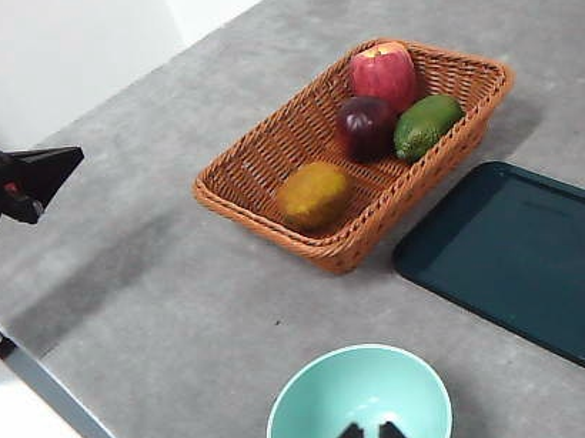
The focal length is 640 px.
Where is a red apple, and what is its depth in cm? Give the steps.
Location: (380, 69)
Edges: (350, 77), (415, 77)
Apparent size = 415 - 350 = 65 px
True size ~ 6.7 cm
Distance from the camera = focal length * true size / apparent size = 640 * 6.7 / 65 = 66.0 cm
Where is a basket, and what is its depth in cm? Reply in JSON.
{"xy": [237, 184], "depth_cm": 62.0}
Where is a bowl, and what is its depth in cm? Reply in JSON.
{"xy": [371, 384], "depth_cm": 44.7}
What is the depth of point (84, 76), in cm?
141.4
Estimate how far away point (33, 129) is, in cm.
140.3
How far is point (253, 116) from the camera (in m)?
0.763
